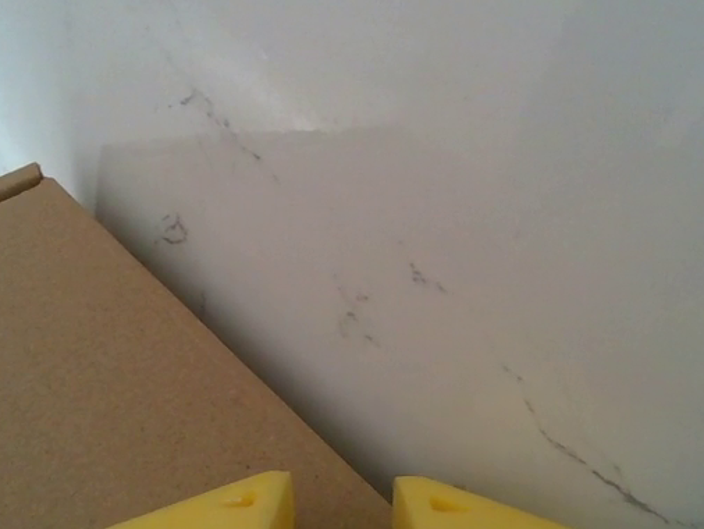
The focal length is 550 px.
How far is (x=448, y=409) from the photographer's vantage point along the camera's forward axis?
9.1 cm

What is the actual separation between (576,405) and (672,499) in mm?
16

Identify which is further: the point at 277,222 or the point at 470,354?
the point at 277,222

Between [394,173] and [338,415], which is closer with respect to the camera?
[394,173]

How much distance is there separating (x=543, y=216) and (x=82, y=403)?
89mm

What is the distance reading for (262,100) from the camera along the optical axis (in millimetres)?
94

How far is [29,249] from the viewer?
12.3 centimetres

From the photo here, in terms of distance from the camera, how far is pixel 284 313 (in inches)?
4.46

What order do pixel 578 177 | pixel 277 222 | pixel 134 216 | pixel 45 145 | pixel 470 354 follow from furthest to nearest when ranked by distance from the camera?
pixel 45 145 > pixel 134 216 > pixel 277 222 > pixel 470 354 > pixel 578 177

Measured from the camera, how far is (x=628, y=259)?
63 millimetres

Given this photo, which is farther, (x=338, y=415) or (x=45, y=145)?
(x=45, y=145)

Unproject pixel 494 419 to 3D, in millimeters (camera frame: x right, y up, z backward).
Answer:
(22, -24, -85)

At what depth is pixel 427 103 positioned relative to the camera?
73 mm

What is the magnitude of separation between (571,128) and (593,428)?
40 millimetres

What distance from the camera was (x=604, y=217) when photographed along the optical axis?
0.206 feet

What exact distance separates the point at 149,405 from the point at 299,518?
0.04 metres

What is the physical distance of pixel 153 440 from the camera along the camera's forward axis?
3.94 inches

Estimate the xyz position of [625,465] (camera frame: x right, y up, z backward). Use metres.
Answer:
(0.037, -0.027, -0.073)

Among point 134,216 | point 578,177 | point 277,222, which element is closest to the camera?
point 578,177

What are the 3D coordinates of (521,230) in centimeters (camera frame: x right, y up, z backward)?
(2.2, 0.4, -7.0)

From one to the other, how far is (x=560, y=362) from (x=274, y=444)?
0.184 feet

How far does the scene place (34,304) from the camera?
0.11 metres

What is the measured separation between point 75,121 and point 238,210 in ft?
0.22
